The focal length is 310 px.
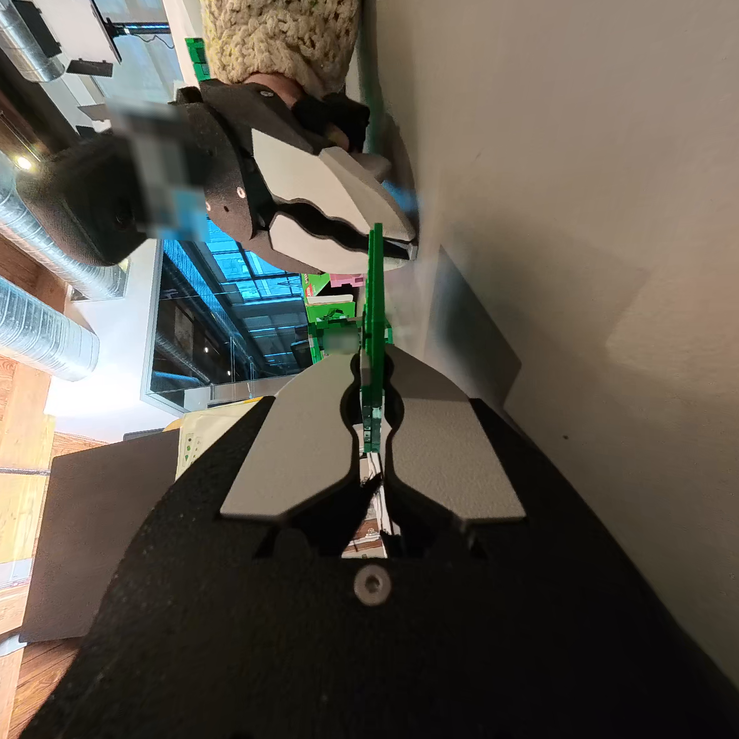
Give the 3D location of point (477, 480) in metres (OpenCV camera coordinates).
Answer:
(0.025, 0.025, 0.071)

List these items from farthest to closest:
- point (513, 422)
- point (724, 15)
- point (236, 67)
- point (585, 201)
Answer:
1. point (236, 67)
2. point (513, 422)
3. point (585, 201)
4. point (724, 15)

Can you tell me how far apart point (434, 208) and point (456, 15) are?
5.2 centimetres

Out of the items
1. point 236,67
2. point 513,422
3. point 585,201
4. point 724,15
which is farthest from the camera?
point 236,67

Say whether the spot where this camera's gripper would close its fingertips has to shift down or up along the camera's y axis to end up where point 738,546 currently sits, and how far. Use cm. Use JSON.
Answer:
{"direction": "down", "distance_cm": 3.3}

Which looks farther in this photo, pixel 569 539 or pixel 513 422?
pixel 513 422

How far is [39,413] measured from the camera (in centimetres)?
253.4

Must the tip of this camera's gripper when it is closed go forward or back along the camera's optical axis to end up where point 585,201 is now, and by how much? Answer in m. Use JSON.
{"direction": "back", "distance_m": 0.087}

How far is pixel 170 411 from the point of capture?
305.1 cm

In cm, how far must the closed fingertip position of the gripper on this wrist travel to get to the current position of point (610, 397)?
9.9

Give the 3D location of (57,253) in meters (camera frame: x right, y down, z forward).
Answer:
(-2.421, -0.898, 2.406)

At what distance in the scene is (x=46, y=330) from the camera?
2.27m

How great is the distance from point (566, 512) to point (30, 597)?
810 millimetres

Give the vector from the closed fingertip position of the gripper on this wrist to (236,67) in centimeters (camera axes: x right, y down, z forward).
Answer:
(-7.4, -16.0, 2.9)

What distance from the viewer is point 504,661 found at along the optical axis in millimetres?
42

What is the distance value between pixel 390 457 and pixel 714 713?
60mm

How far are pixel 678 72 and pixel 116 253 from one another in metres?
0.21

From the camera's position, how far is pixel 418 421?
87mm

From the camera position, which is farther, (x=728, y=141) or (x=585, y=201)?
(x=585, y=201)

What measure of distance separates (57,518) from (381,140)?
761 mm

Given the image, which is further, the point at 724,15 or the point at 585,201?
the point at 585,201

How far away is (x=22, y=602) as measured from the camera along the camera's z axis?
6.349 ft

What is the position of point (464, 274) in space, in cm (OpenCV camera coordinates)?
(3.3, -3.3, 10.9)

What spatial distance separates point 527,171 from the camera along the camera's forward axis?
0.231 ft

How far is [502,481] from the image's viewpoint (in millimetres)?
71

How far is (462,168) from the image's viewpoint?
0.10 metres

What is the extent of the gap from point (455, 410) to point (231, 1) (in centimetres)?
23.9
